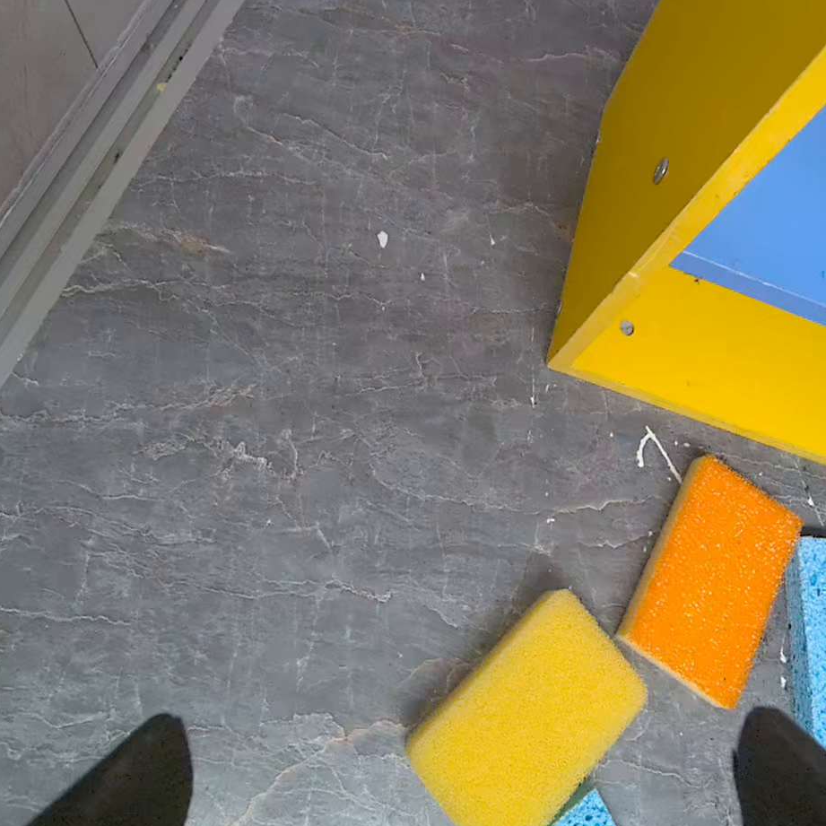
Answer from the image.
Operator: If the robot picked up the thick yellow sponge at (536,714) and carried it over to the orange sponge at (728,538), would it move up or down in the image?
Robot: up
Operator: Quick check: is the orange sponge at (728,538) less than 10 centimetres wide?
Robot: yes
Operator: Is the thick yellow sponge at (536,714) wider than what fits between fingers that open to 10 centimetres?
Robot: no
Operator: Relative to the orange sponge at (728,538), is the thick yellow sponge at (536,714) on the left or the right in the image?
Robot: left
